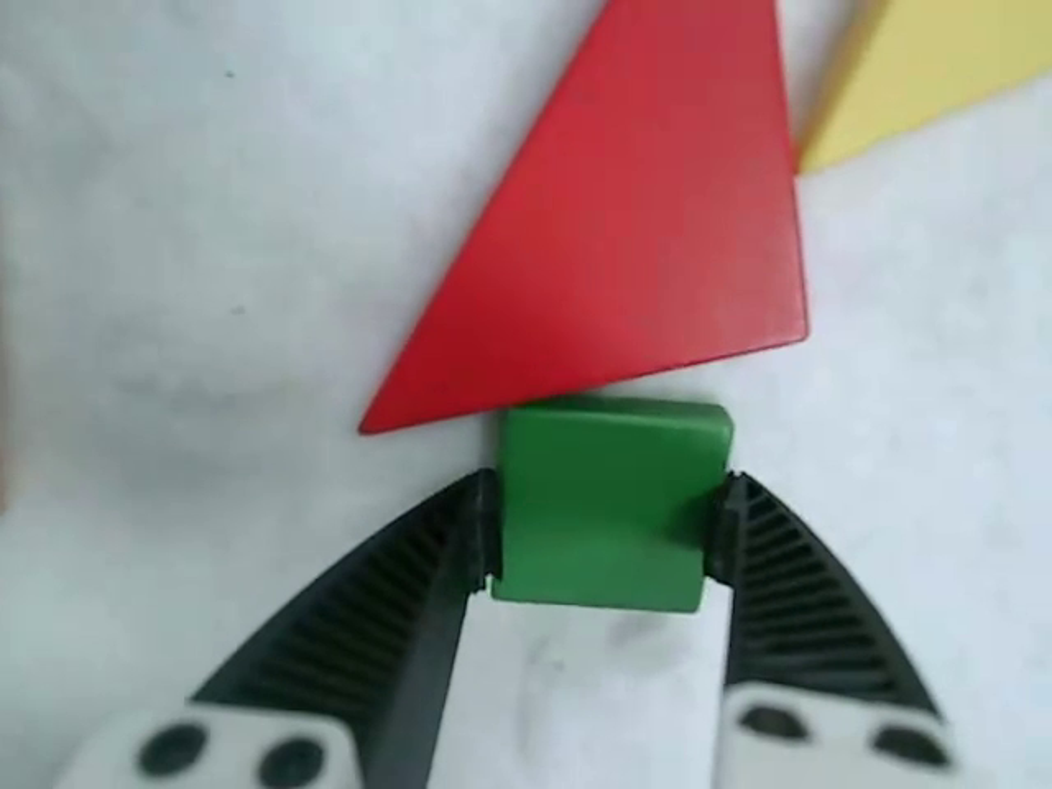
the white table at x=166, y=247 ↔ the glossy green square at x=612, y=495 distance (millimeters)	77
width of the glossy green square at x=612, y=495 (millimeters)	33
